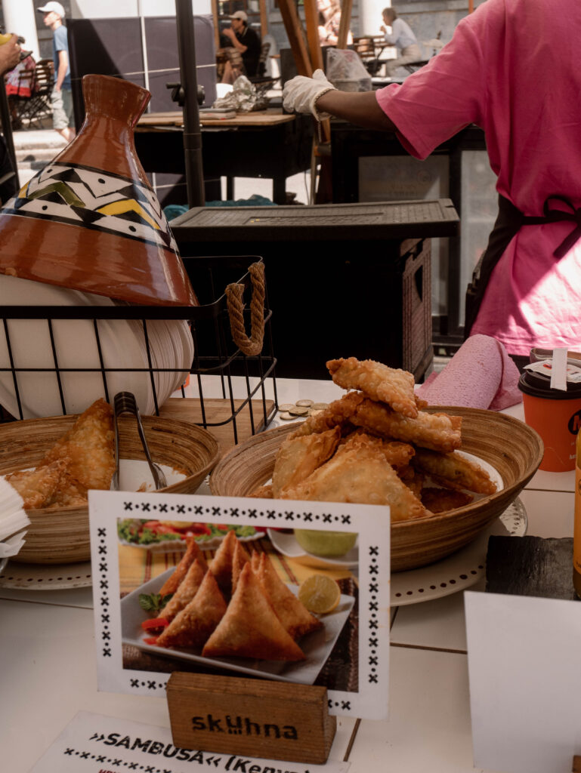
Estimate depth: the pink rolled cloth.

1.291 m

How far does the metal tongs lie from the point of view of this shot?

1.106 m

